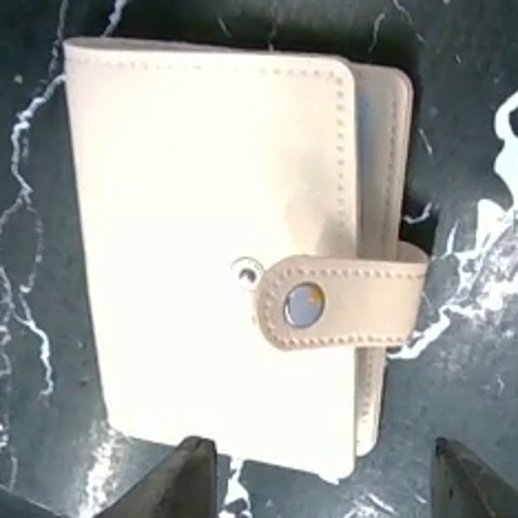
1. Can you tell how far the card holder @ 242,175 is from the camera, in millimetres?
about 194 millimetres
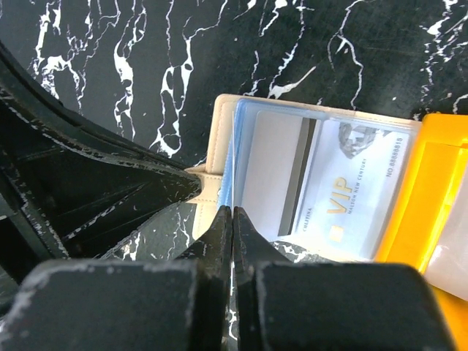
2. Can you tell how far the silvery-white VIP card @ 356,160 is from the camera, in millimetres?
about 187 millimetres
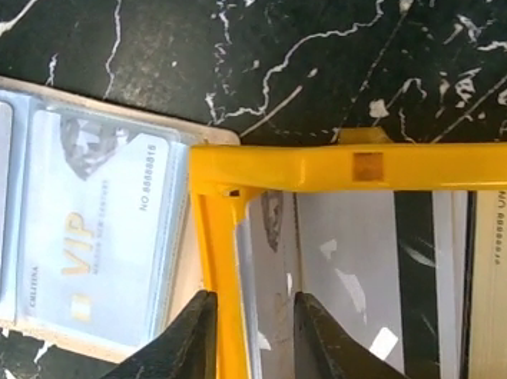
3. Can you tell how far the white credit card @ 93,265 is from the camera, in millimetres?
about 218 millimetres
